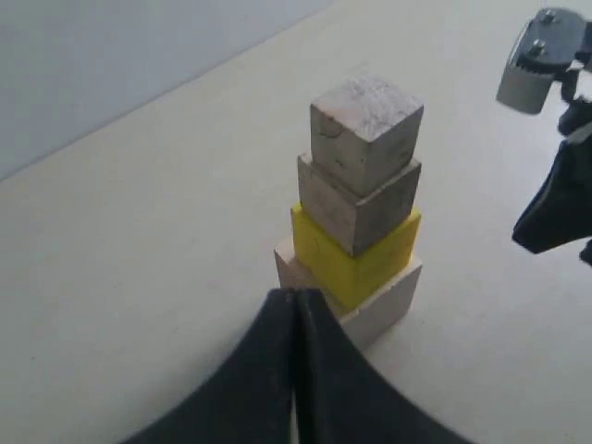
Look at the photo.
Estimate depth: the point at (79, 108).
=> 0.534 meters.
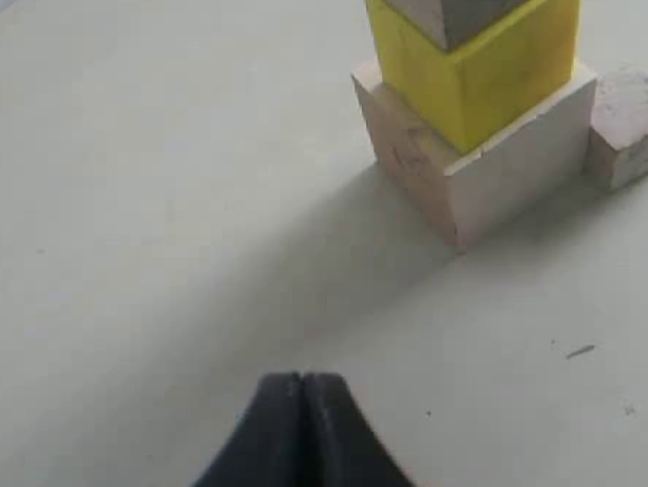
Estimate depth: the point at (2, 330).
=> 0.430 meters.
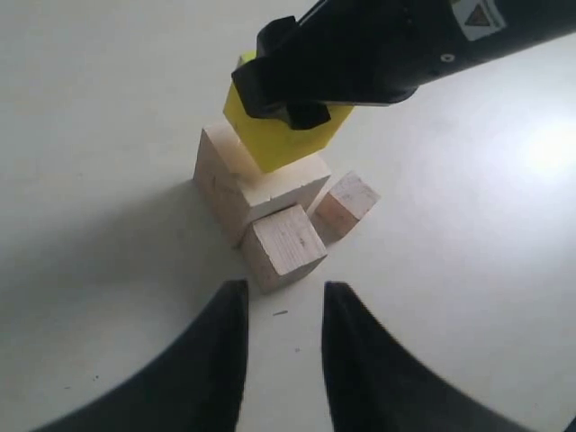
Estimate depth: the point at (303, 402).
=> 0.352 meters.
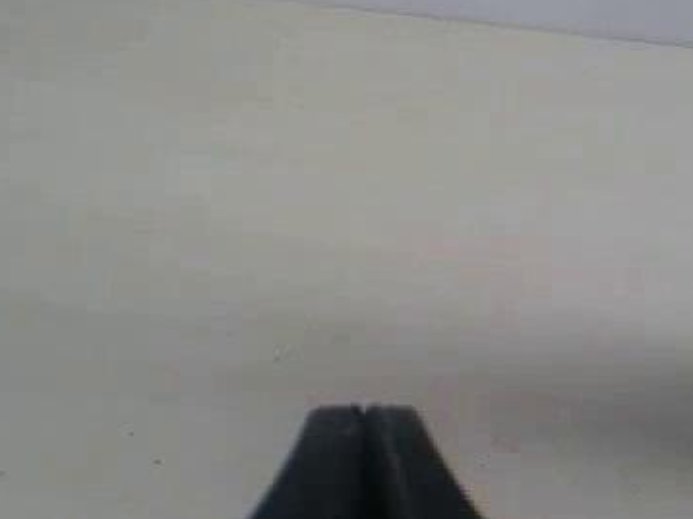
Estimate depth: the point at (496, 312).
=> 0.418 meters.
